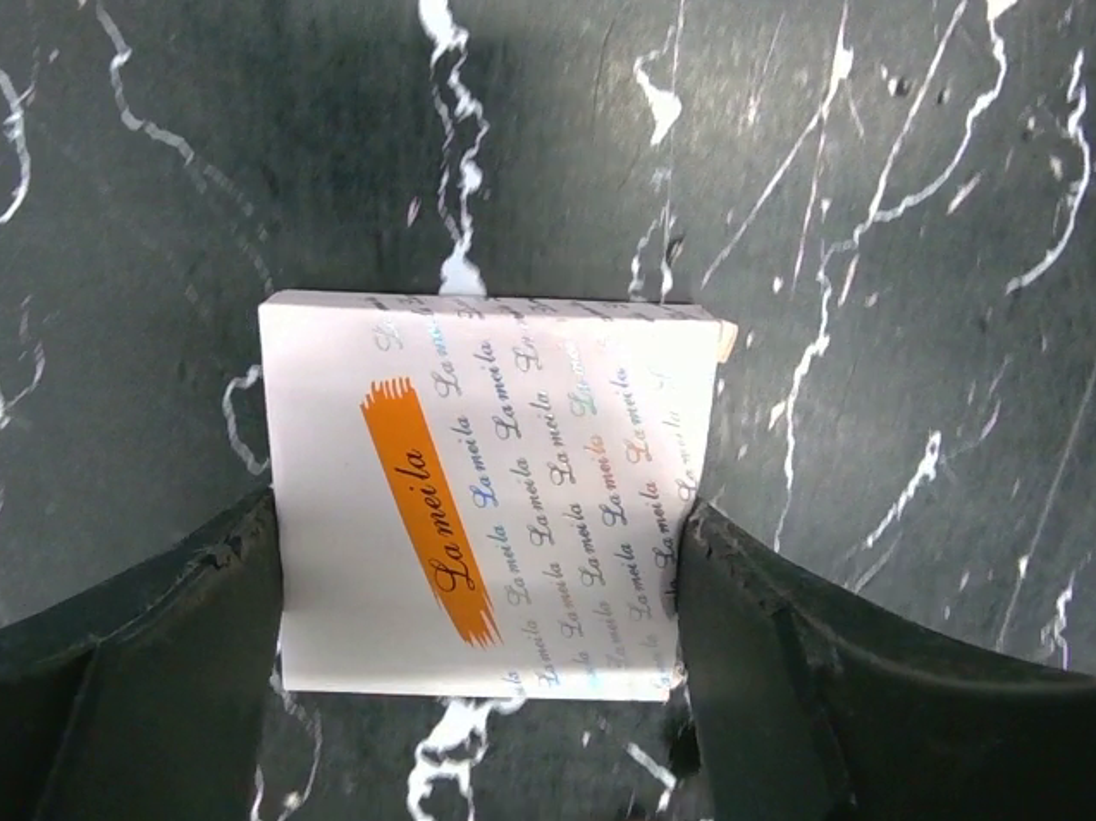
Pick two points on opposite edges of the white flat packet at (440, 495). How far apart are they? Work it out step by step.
True size ≈ 7.4 cm
Edge pixels: (274, 490), (691, 505)
Apparent size = √((691 − 274)² + (505 − 490)²) = 417 px
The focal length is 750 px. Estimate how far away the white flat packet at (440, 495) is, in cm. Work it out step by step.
Distance = focal length × true size / apparent size = 750 × 7.4 / 417 = 13.3 cm
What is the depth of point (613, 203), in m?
0.134
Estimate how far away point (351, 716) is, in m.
0.175
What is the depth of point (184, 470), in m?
0.153
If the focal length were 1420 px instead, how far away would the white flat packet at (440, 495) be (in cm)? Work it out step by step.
Distance = focal length × true size / apparent size = 1420 × 7.4 / 417 = 25.2 cm
